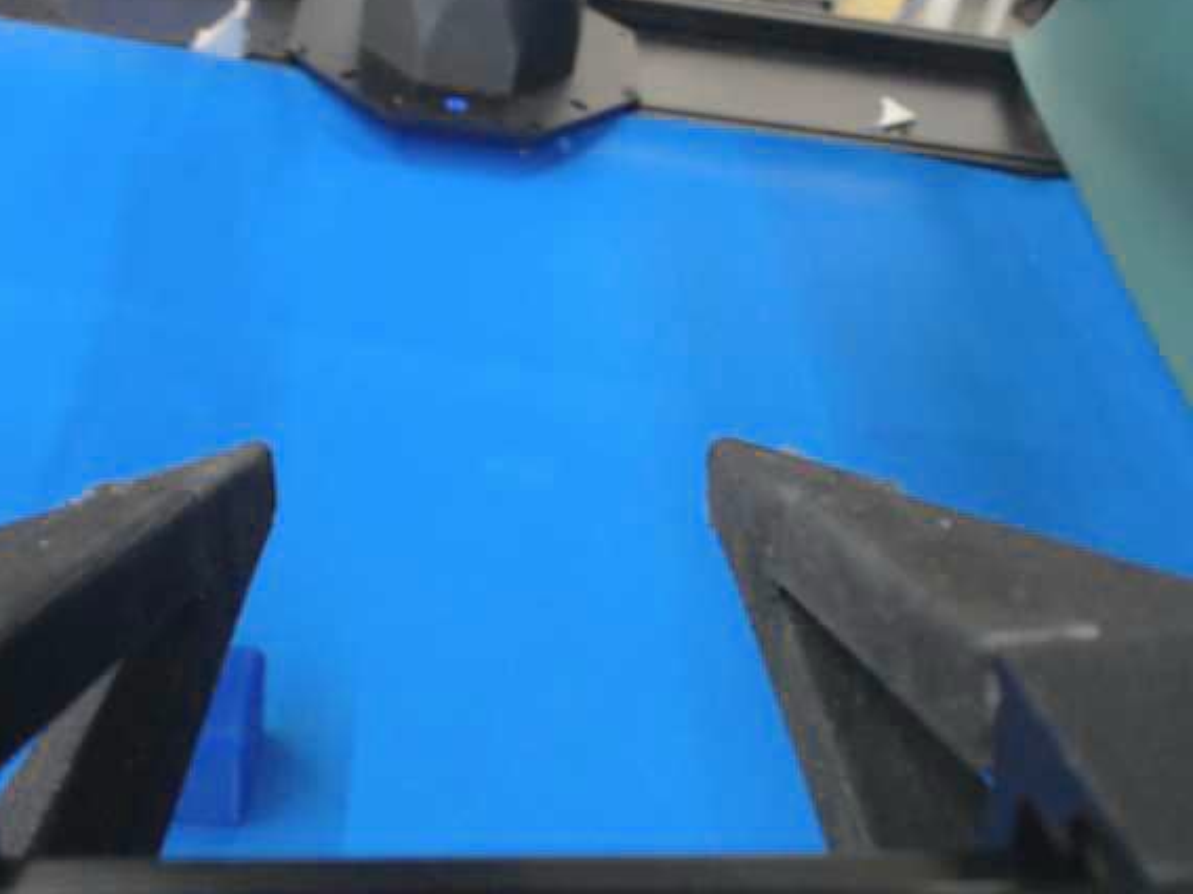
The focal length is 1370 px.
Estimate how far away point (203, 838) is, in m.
0.411
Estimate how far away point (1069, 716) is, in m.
0.080
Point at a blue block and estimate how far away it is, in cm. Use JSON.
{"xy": [221, 773], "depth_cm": 40.2}
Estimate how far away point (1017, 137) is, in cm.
82.5
